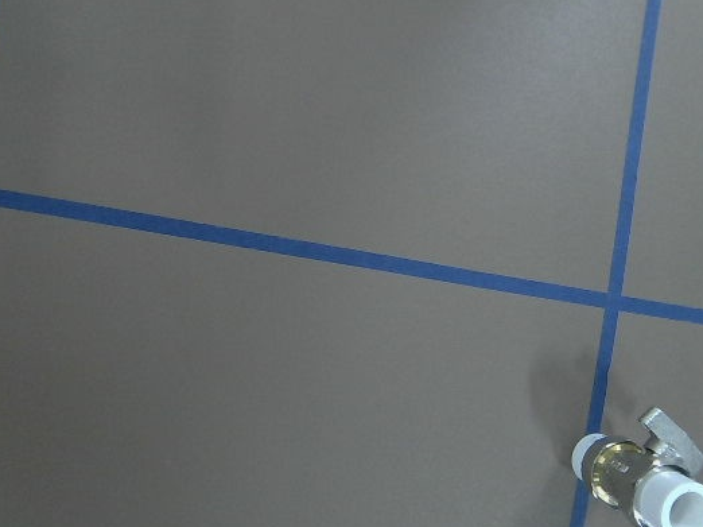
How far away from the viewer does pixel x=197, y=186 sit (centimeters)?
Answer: I'd say 37.3 cm.
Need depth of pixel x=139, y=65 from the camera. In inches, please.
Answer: 14.5 in or so.
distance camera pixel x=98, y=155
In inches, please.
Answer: Estimated at 14.4 in.
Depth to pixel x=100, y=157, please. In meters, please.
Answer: Depth: 0.367 m.
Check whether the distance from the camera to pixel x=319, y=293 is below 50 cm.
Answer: yes
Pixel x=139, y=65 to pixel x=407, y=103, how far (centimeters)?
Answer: Looks like 16.0 cm.
